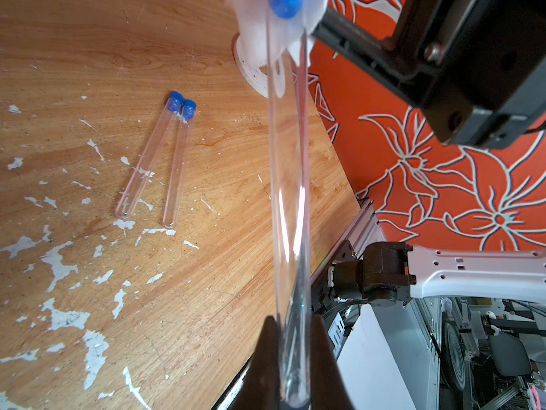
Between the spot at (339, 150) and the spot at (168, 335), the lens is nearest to the spot at (168, 335).
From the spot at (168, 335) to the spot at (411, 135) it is 0.615 metres.
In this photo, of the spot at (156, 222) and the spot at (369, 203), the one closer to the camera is the spot at (156, 222).
